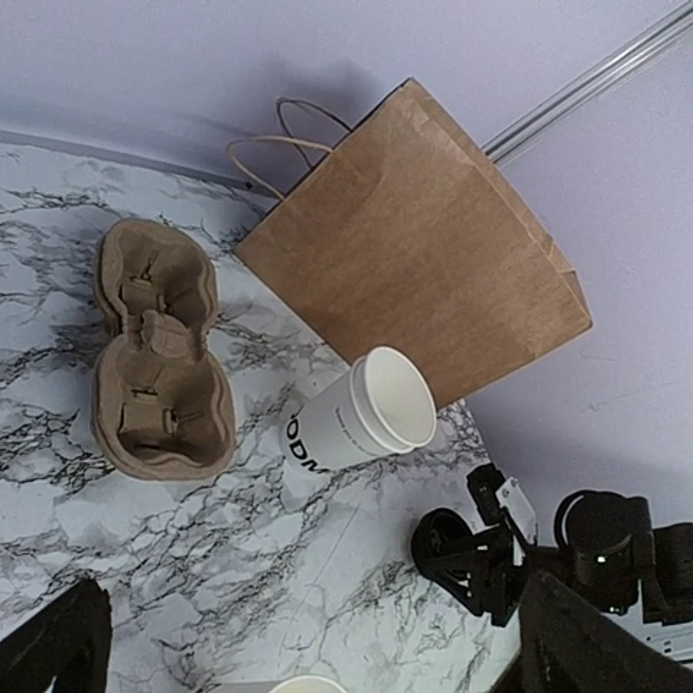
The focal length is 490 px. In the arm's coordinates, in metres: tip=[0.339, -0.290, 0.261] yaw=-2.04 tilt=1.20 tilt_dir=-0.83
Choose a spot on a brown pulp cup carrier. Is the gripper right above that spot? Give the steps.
Brown pulp cup carrier: pixel (163, 422)
Spot straight below the gripper: (47, 620)
Offset right in the picture: about 0.059 m
Offset up in the picture: about 0.161 m
Picture right, in the arm's axes = (cos(yaw), sin(yaw)) = (cos(-2.04), sin(-2.04)) = (-0.452, -0.892)
Picture up, in the arm's axes = (-sin(yaw), cos(yaw)) = (0.892, -0.452)
Move = offset right * picture right + offset up * picture up = 0.059 * (-0.452, -0.892) + 0.161 * (0.892, -0.452) = (0.117, -0.125) m
New position = tip + move = (0.339, -0.290) + (0.117, -0.125) = (0.456, -0.415) m
Distance to move = sqrt(0.117^2 + (-0.125)^2) = 0.171 m
Lined up (within 0.02 m)? 0.171 >= 0.02, so no
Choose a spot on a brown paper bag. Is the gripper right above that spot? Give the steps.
Brown paper bag: pixel (404, 246)
Spot straight below the gripper: (47, 620)
Offset right in the picture: about 0.212 m
Offset up in the picture: about 0.350 m
Picture right, in the arm's axes = (cos(yaw), sin(yaw)) = (cos(-2.04), sin(-2.04)) = (-0.452, -0.892)
Picture up, in the arm's axes = (-sin(yaw), cos(yaw)) = (0.892, -0.452)
Move = offset right * picture right + offset up * picture up = 0.212 * (-0.452, -0.892) + 0.350 * (0.892, -0.452) = (0.216, -0.347) m
New position = tip + move = (0.339, -0.290) + (0.216, -0.347) = (0.555, -0.637) m
Distance to move = sqrt(0.216^2 + (-0.347)^2) = 0.409 m
Lined up (within 0.02 m)? 0.409 >= 0.02, so no
